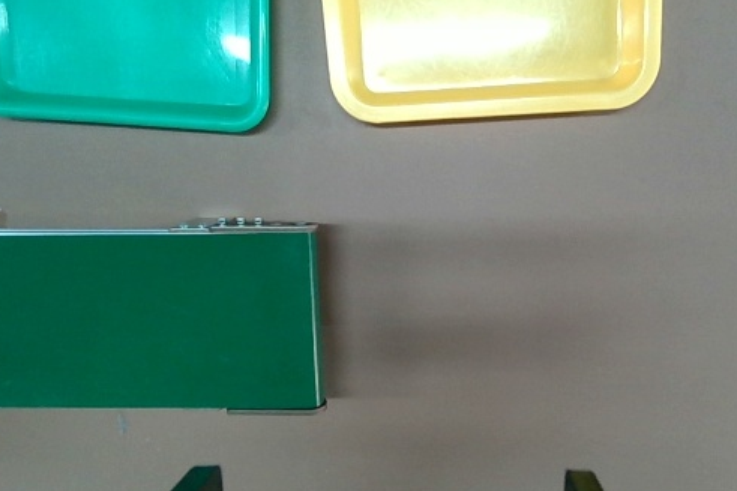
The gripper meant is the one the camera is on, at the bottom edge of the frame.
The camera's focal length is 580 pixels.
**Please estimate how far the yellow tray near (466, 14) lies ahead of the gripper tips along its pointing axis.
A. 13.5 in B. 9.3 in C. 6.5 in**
A. 13.5 in

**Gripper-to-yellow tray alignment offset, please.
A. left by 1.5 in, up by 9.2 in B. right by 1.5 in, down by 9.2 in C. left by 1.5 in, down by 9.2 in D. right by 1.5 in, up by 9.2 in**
D. right by 1.5 in, up by 9.2 in

